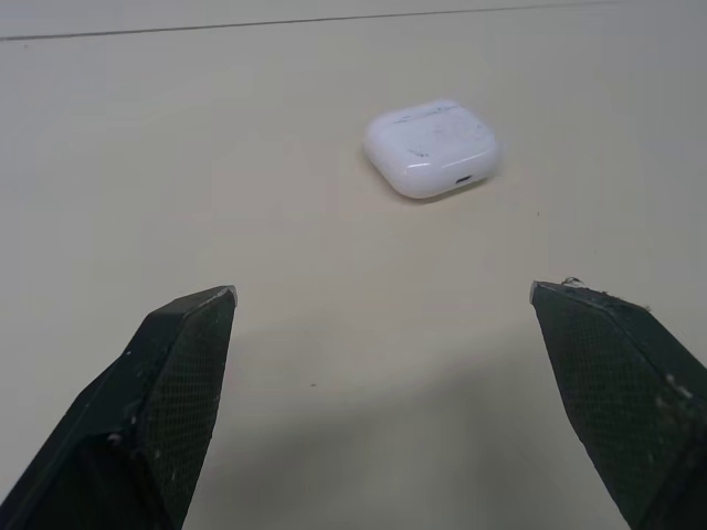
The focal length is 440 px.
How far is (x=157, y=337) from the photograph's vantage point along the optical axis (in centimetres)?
6.9

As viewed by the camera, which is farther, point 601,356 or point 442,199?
point 442,199

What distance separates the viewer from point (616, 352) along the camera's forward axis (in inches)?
2.70

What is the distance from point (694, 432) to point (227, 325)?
0.083 metres

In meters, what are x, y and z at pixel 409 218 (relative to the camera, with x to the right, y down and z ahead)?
(0.023, -0.019, 0.170)

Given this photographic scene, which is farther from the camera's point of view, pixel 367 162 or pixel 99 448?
pixel 367 162

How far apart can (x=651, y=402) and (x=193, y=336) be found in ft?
0.239

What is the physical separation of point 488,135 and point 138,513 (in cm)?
17.5

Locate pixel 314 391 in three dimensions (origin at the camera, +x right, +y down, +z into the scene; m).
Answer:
(-0.010, 0.033, 0.114)

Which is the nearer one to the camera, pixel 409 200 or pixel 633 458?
pixel 633 458

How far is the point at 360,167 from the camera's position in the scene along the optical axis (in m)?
0.184

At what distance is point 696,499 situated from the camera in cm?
5.6

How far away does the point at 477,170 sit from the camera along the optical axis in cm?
17.6

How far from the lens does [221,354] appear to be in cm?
9.0

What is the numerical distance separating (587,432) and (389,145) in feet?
0.419

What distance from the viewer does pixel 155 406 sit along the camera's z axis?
0.061 meters

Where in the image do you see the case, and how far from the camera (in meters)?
(432, 147), 0.173 meters

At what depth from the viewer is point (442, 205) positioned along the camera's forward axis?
174 mm
